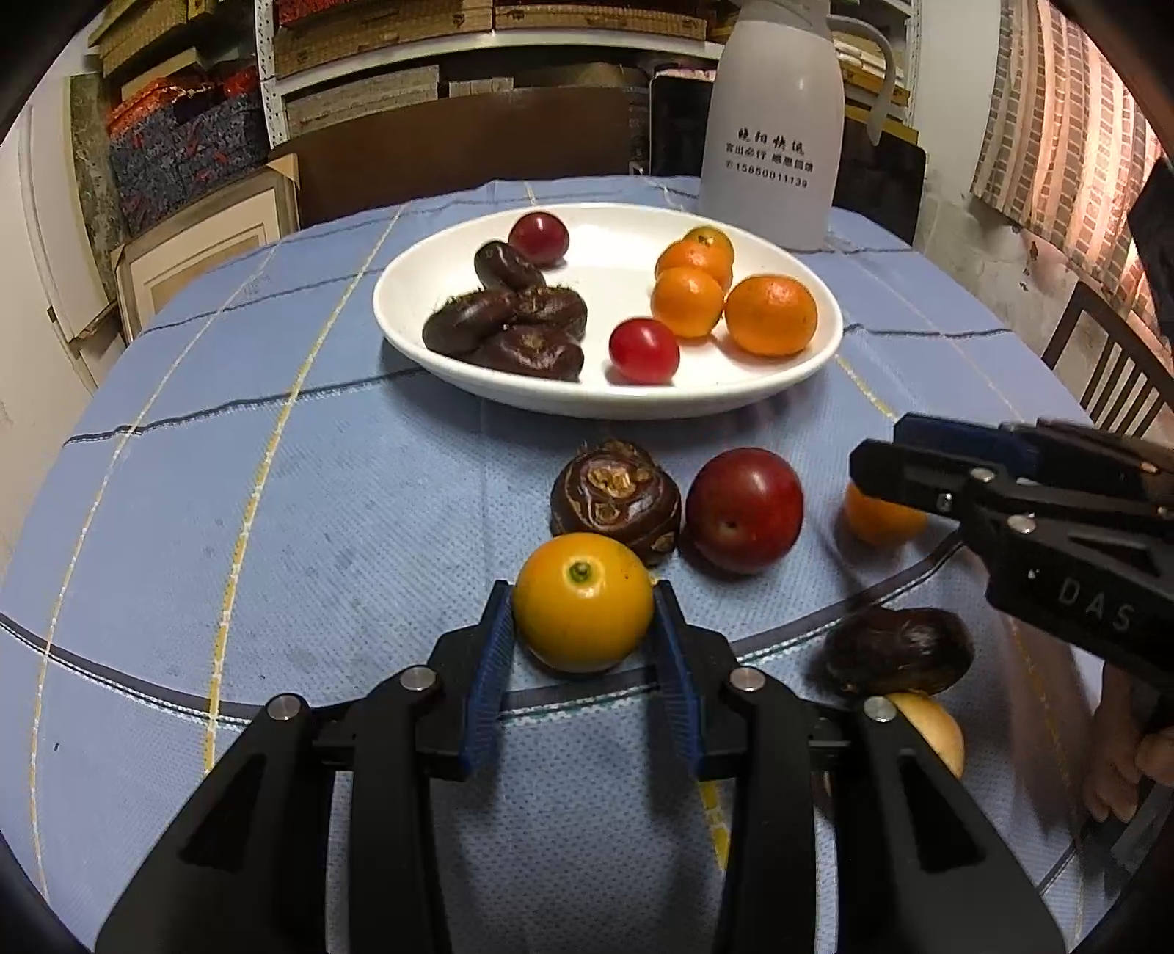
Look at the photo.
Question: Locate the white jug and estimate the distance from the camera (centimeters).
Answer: <775, 125>, 27 cm

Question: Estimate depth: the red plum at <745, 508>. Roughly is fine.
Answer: 13 cm.

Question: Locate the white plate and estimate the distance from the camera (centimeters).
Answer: <513, 389>, 15 cm

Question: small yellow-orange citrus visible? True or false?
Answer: True.

